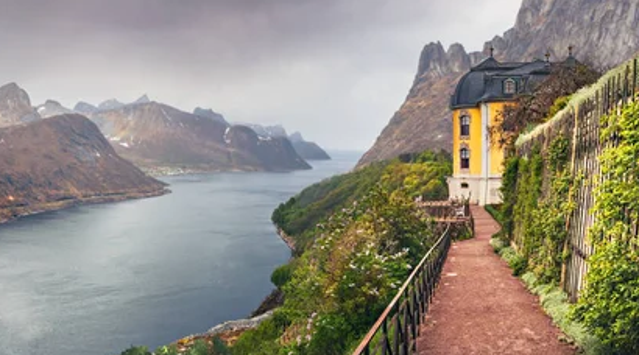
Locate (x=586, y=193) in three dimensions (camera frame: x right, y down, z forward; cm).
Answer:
(511, 32, 1039)

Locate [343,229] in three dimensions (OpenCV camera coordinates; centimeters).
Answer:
(80, 178, 1781)

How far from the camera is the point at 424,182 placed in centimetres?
4880

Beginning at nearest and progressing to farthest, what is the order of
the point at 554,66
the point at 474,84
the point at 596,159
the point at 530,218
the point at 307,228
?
the point at 596,159 < the point at 530,218 < the point at 554,66 < the point at 474,84 < the point at 307,228

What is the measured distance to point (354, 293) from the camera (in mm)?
13131

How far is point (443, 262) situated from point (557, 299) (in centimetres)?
613

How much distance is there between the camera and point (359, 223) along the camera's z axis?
55.6 ft

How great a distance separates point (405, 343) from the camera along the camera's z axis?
819 cm

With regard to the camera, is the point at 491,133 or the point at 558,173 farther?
the point at 491,133

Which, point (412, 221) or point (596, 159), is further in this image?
point (412, 221)

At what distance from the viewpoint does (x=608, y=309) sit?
720 cm

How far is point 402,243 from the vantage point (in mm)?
16882

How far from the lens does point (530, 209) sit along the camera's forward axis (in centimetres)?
1520

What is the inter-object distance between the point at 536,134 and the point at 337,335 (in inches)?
347

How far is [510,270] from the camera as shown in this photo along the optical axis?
633 inches

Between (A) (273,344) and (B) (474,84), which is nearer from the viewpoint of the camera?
(A) (273,344)

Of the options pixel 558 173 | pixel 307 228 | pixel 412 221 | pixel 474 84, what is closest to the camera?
pixel 558 173

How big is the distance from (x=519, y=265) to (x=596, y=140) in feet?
20.3

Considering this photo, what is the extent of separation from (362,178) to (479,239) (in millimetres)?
55999

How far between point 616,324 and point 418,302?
12.6 feet

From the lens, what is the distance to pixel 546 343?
9213 mm

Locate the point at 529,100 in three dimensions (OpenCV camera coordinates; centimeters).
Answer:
(1061, -390, 2750)

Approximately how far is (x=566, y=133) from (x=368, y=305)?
615cm
